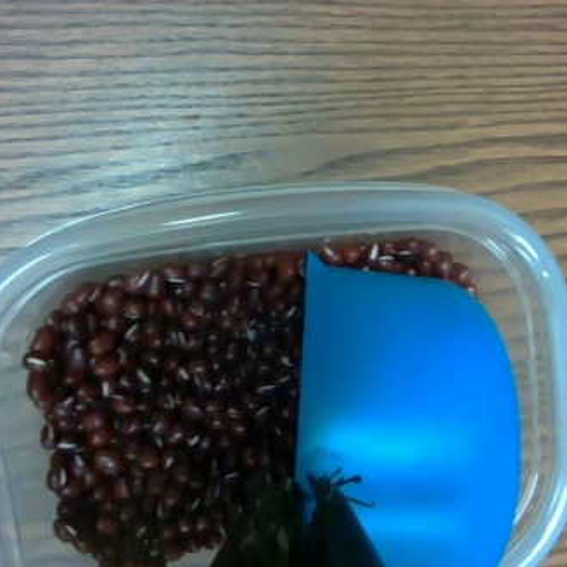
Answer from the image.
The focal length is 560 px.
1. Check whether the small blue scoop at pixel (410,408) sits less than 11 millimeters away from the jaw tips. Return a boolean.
False
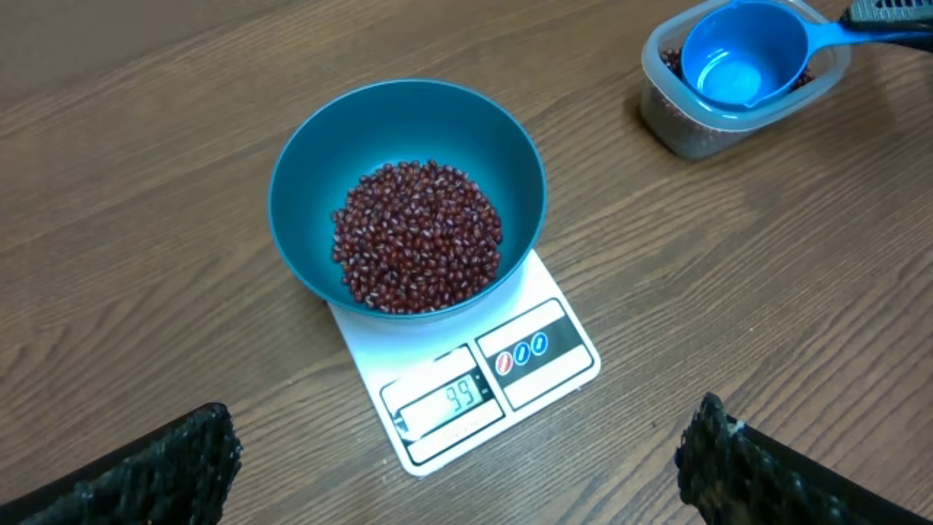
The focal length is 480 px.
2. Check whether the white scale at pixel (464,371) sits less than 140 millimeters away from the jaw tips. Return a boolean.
False
